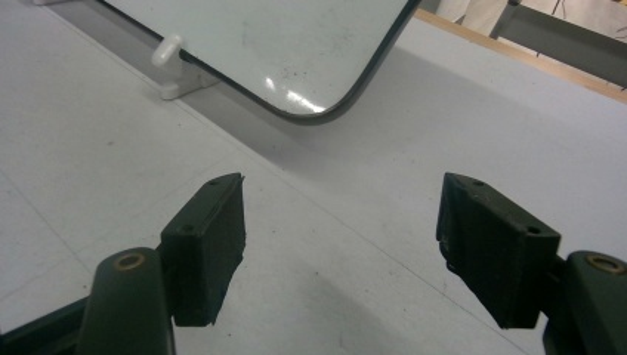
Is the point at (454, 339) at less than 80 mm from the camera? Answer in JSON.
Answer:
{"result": false}
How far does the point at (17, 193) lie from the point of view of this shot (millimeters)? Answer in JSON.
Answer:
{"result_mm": 149}
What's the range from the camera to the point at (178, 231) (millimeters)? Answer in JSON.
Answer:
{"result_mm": 68}
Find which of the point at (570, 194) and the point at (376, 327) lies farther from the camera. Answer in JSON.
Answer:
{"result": "point at (570, 194)"}
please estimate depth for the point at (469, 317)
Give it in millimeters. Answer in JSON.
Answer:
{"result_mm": 142}
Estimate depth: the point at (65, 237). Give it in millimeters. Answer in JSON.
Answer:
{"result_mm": 138}
